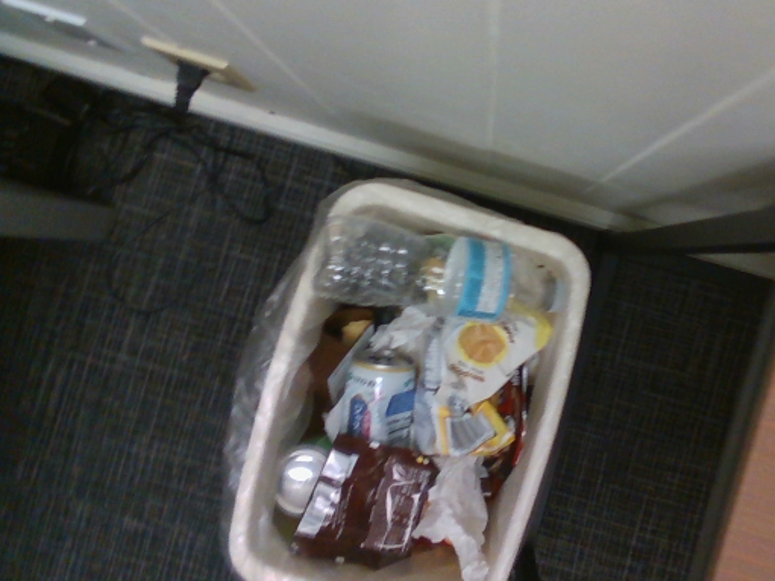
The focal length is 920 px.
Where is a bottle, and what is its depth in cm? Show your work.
Location: (376, 263)
Endpoints: (435, 312), (446, 235)
Span in pixels = √((446 − 435)² + (312 − 235)²) = 78 px
Physical span ≈ 6.4 cm
Distance = focal length × physical span ÷ span in pixels = 920 × 6.4 ÷ 78 = 75.5 cm
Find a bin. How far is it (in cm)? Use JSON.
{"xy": [261, 557], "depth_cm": 71.1}
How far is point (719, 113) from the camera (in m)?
0.39
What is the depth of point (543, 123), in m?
0.55
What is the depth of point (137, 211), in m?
1.08
